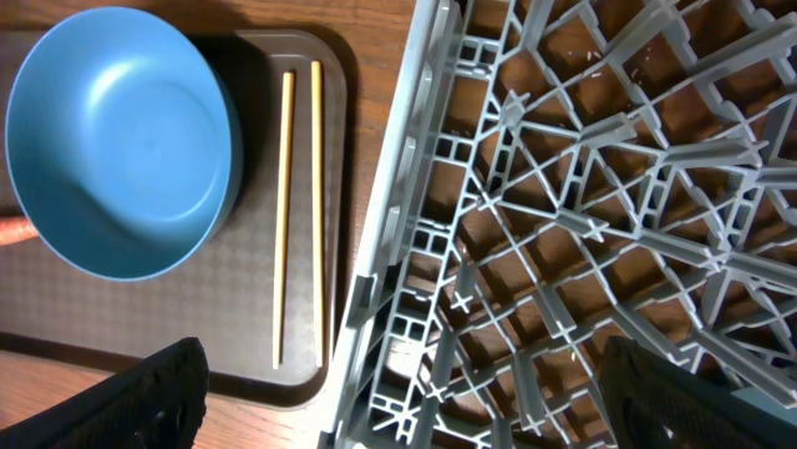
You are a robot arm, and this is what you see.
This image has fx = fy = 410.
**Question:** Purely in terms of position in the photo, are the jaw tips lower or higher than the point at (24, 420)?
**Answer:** Higher

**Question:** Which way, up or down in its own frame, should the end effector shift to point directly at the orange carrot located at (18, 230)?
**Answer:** Down

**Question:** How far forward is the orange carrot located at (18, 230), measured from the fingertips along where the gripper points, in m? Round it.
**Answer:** 0.25 meters

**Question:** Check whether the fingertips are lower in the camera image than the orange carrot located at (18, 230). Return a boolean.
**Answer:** True

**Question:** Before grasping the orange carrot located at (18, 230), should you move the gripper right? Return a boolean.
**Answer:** False

